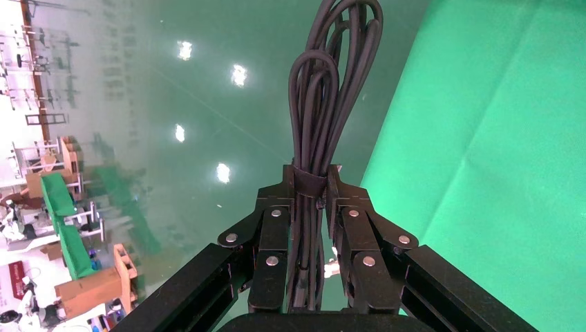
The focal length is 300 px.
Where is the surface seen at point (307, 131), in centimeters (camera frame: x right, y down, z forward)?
(0.7, -1.9, 14.9)

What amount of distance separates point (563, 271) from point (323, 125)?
26.5 cm

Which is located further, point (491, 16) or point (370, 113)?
point (370, 113)

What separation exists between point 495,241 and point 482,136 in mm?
102

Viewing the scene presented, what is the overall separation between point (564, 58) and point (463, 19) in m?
0.09

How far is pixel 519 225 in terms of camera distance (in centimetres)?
27.1

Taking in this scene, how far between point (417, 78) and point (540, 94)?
0.11 meters

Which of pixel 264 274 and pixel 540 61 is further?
pixel 540 61

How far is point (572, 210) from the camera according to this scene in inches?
9.56

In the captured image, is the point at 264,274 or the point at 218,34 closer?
the point at 264,274

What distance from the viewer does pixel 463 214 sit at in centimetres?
30.6

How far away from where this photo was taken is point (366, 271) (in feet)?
0.30

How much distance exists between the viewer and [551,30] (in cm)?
23.4

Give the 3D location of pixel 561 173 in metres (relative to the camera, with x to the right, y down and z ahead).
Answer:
(0.219, 0.003, 0.243)

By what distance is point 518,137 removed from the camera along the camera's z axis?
0.855ft

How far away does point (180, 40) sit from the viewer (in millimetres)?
750

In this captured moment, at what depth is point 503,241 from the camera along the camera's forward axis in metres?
0.28

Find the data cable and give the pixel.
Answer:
(325, 103)
